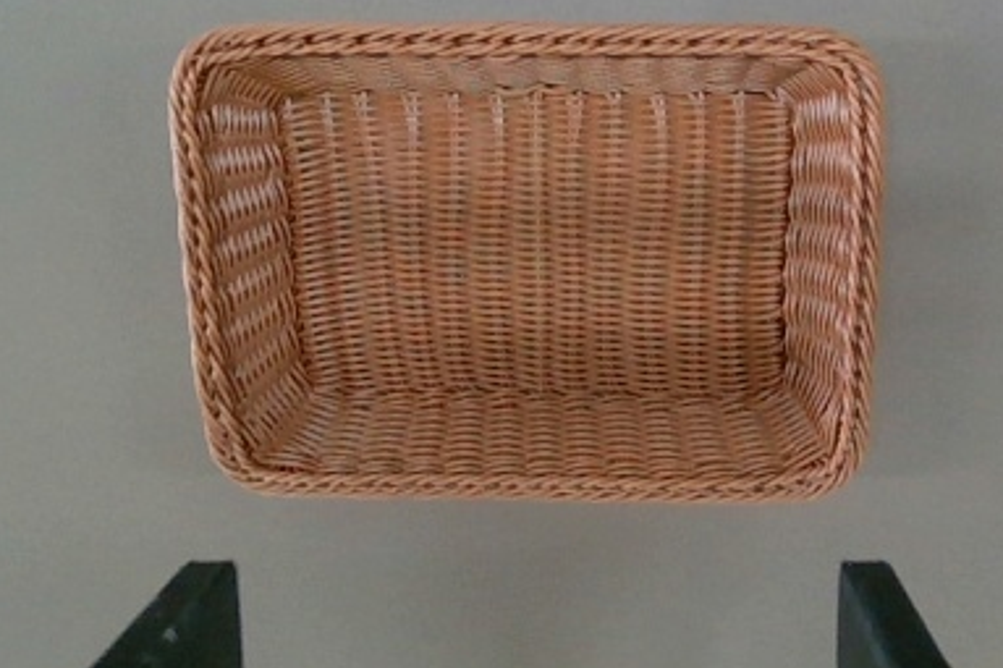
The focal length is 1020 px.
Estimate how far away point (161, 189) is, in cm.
55.6
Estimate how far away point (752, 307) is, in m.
0.557
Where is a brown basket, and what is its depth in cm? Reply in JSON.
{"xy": [501, 260], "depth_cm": 55.5}
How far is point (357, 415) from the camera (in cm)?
56.1
